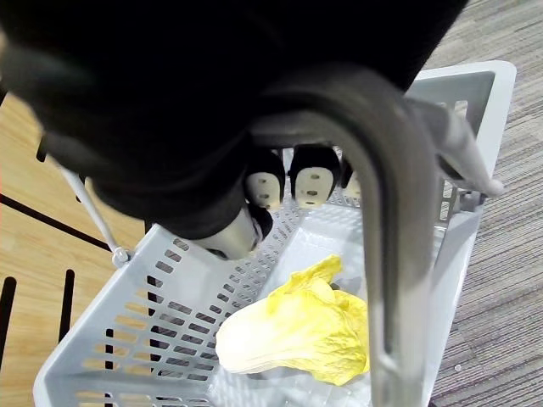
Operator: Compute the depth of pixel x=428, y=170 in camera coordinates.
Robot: about 2.0in
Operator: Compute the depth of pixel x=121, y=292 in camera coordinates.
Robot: about 9.8in
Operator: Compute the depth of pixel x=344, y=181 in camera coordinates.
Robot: about 4.0in
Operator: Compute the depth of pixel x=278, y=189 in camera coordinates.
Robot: about 3.8in
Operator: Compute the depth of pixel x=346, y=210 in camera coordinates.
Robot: about 15.1in
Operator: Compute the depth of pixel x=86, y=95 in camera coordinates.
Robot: about 1.7in
